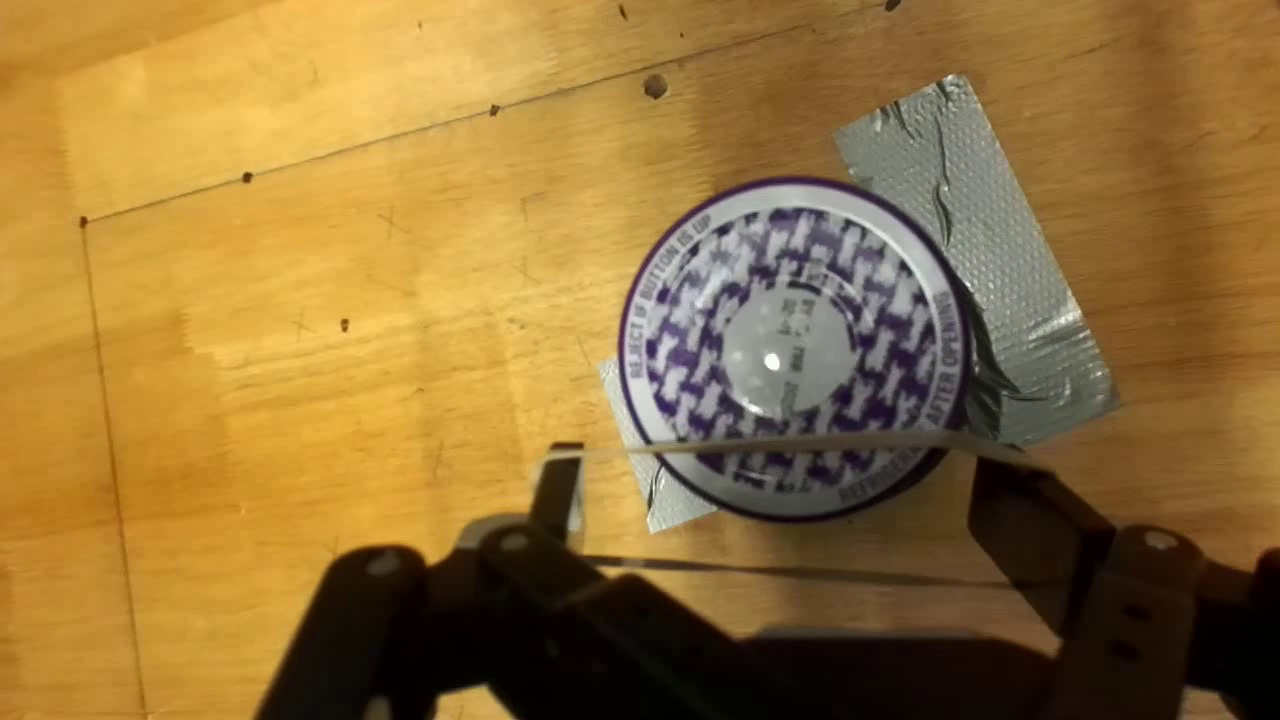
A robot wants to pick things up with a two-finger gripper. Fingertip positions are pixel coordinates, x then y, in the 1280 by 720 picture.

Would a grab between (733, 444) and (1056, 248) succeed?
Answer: No

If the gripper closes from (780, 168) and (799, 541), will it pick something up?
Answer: Yes

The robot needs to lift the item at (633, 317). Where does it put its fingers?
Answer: [[730, 532], [855, 164]]

